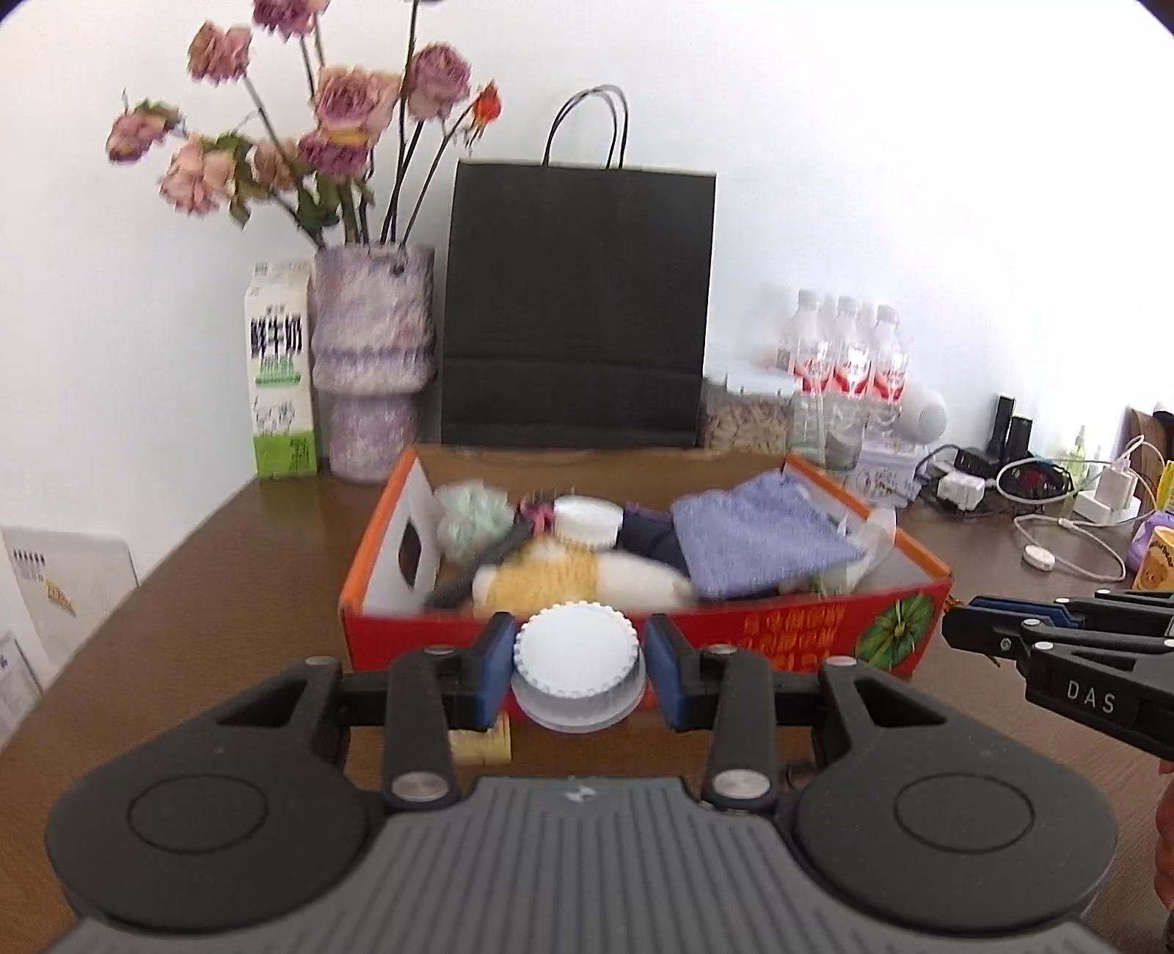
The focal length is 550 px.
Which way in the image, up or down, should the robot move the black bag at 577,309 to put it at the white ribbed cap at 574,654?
down
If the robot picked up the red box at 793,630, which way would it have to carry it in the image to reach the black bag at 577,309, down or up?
up
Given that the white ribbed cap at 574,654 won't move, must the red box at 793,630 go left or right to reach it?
left
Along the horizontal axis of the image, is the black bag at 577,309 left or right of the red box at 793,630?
left
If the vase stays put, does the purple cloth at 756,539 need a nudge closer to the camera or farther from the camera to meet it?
farther
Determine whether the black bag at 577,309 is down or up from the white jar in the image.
up
